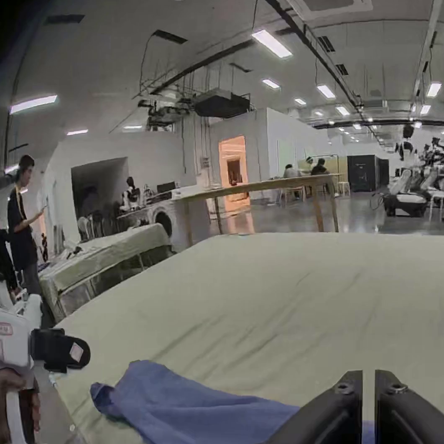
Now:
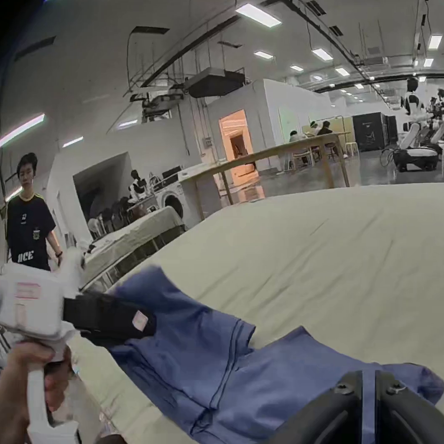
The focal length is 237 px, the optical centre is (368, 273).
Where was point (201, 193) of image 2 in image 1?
[191, 215]
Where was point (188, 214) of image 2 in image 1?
[177, 234]
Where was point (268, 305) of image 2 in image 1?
[252, 355]
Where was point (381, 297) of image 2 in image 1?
[366, 359]
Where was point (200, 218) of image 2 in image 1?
[188, 242]
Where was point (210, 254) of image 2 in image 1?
[195, 287]
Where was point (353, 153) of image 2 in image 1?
[344, 192]
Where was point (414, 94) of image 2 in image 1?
[408, 141]
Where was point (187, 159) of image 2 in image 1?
[183, 177]
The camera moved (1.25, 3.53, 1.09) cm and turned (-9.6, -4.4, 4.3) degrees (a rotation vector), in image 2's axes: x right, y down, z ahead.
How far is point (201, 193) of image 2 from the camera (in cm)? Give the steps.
Same point in image 1: (191, 215)
Lens distortion: too large to triangulate
Estimated depth ≈ 217.7 cm
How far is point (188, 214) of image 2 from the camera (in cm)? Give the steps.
Same point in image 1: (177, 234)
Lens distortion: too large to triangulate
Estimated depth ≈ 212.2 cm
